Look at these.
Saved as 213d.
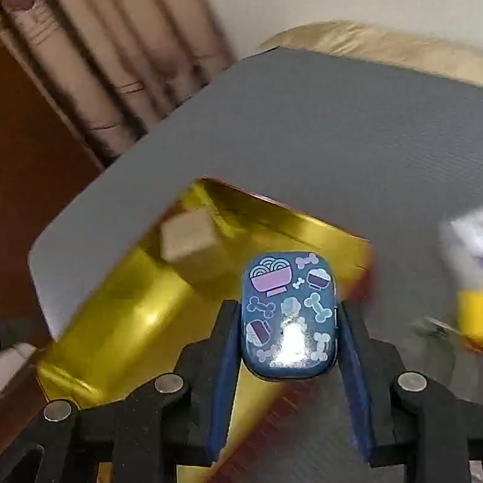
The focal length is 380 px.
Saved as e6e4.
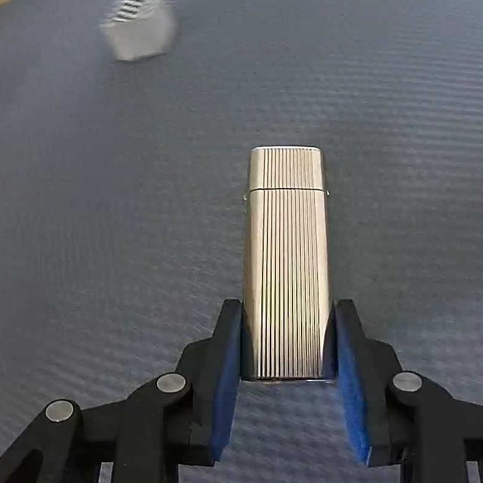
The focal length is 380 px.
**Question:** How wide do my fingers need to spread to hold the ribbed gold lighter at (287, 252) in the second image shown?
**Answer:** It's about 1.1 inches across.

